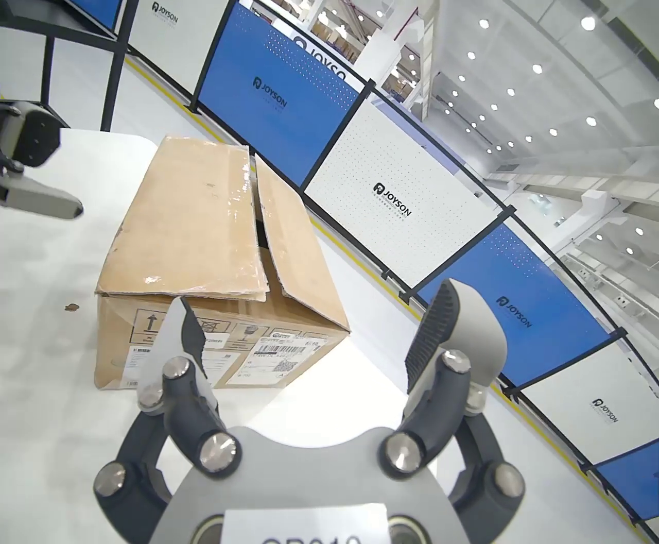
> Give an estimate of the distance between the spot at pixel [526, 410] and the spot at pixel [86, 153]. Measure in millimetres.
3343
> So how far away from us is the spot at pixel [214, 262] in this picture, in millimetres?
208
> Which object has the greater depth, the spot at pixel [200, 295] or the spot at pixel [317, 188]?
spot at pixel [317, 188]
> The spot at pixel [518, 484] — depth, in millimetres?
63
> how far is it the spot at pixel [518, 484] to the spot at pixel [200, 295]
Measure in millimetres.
196
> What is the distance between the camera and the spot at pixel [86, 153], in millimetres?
447
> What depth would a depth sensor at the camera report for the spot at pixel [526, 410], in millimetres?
2244
